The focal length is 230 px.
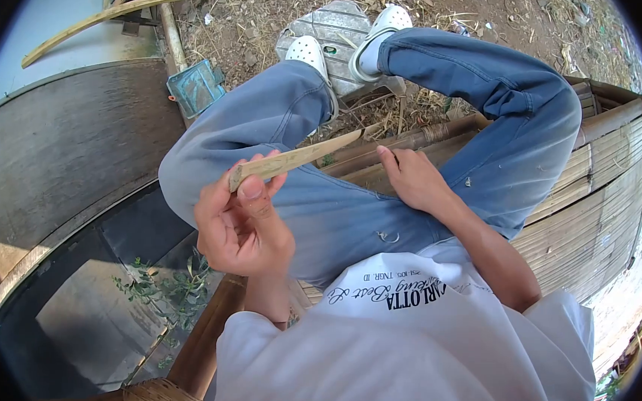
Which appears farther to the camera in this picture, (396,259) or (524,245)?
(524,245)

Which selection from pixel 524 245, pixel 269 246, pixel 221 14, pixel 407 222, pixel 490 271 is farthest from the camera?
pixel 221 14

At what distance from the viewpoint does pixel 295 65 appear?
0.45 metres

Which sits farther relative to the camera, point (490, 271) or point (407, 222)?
point (407, 222)

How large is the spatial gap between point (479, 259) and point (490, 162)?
148 mm

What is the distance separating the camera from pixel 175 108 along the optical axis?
3.445 ft

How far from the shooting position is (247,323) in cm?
26.4

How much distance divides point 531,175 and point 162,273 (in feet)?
4.19

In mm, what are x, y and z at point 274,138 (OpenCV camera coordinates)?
(-65, -86, 310)

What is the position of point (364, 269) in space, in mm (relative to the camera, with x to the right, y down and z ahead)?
(58, 93, 296)

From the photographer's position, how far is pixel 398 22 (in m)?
0.42

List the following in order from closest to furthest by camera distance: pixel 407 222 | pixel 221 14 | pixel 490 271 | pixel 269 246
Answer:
pixel 269 246 → pixel 490 271 → pixel 407 222 → pixel 221 14

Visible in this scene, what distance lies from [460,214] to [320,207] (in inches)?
7.20

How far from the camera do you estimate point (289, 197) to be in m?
0.27

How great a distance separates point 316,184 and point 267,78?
232 millimetres

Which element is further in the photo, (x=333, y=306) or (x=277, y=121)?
(x=277, y=121)

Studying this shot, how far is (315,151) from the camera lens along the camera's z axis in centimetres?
20.1

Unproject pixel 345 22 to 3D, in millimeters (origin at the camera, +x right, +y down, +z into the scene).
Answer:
(66, -490, 490)

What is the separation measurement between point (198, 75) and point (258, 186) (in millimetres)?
1377

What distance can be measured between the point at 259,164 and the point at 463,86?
377mm

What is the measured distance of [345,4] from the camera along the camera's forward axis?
18.20 inches

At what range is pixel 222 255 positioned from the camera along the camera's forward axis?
0.462 feet

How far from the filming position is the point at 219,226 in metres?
0.14
